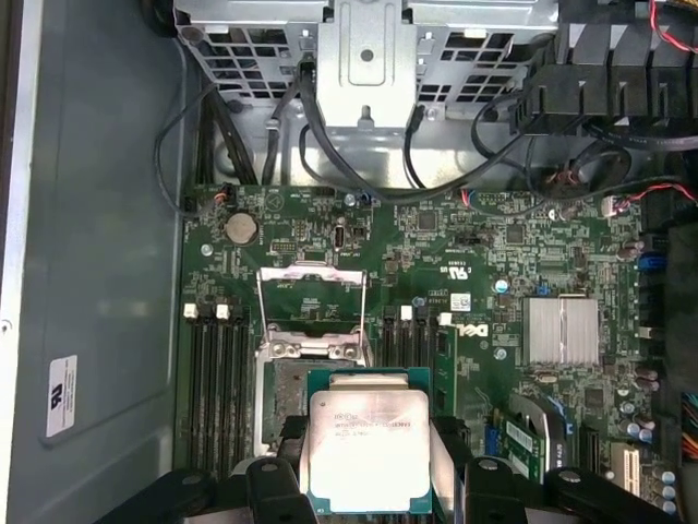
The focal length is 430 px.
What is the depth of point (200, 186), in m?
0.292
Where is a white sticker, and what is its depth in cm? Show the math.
Pixel: (63, 368)
Edge pixels: (60, 431), (63, 358)
Size in pixels = sqrt((63 - 60)^2 + (431 - 358)^2) = 73 px
Physical size: about 3.0 cm
Depth = focal length * physical size / size in pixels = 430 * 3.0 / 73 = 17.7 cm
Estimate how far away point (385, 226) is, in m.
0.287
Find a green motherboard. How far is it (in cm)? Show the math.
Pixel: (459, 289)
Edge pixels: (179, 331), (636, 331)
Size in pixels = 636 - 179 = 457 px
Physical size: about 29.9 cm
Depth = focal length * physical size / size in pixels = 430 * 29.9 / 457 = 28.1 cm
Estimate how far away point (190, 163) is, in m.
0.298
